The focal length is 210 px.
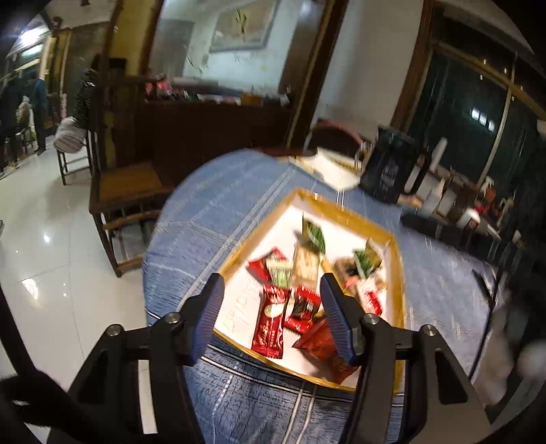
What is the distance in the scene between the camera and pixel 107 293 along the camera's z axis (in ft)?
2.724

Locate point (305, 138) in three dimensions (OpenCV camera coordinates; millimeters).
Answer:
(339, -854, 1939)

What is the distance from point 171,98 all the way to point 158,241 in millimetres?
1116

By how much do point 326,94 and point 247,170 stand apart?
1773 millimetres

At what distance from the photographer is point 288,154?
78.0 cm

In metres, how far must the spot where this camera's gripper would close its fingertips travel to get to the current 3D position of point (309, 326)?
0.120

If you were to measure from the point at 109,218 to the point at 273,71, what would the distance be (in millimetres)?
1586

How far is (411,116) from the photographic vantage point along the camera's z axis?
1.326 m

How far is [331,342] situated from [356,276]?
0.128 meters

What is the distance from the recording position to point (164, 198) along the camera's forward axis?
881 millimetres

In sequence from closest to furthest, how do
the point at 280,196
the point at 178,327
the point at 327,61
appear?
the point at 178,327, the point at 280,196, the point at 327,61

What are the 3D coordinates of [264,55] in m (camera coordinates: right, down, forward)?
(-0.049, -1.300, 1.227)

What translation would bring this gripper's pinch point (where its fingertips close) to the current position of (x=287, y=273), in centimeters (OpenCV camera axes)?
(2.0, 2.4, 12.3)

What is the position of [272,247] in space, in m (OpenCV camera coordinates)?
(0.002, 0.033, 0.314)

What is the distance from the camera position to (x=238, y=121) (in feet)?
4.375

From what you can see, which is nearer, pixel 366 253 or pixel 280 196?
pixel 366 253

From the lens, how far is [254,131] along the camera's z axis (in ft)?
4.881

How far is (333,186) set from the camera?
57.4cm

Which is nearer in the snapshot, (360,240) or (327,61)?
(360,240)

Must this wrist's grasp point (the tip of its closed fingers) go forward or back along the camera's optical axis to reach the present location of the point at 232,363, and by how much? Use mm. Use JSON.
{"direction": "forward", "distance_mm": 41}

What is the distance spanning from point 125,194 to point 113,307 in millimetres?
580

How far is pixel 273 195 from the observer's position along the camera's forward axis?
446mm

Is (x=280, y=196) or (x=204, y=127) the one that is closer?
(x=280, y=196)

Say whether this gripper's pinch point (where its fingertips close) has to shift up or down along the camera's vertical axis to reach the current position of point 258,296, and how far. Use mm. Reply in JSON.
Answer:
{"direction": "down", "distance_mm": 50}

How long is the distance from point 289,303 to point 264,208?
0.689 feet

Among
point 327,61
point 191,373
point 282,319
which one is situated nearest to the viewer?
point 191,373

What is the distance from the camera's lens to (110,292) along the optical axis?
840mm
